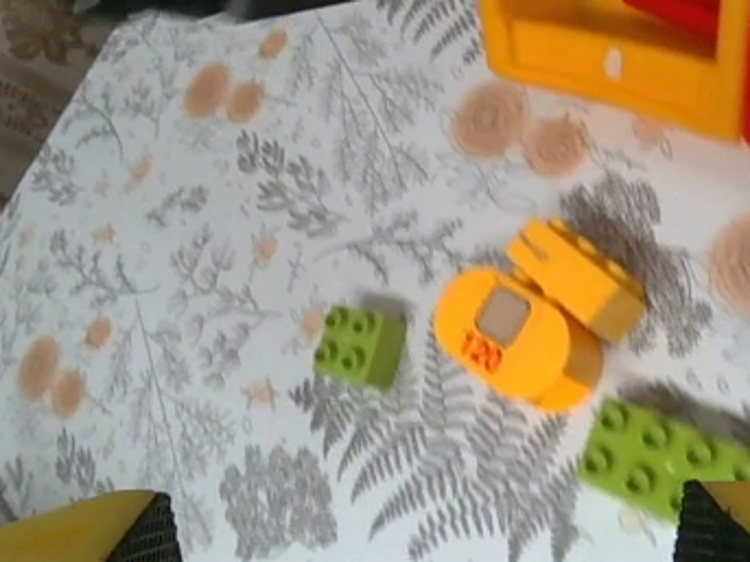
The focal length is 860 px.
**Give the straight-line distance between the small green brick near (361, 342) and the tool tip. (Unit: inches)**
About 11.2 inches

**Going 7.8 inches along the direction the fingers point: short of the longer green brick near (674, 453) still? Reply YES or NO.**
NO

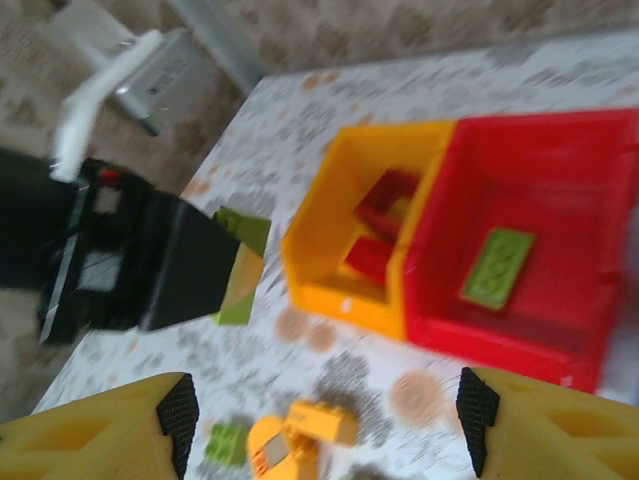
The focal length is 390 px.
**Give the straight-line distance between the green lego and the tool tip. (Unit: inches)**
About 9.8 inches

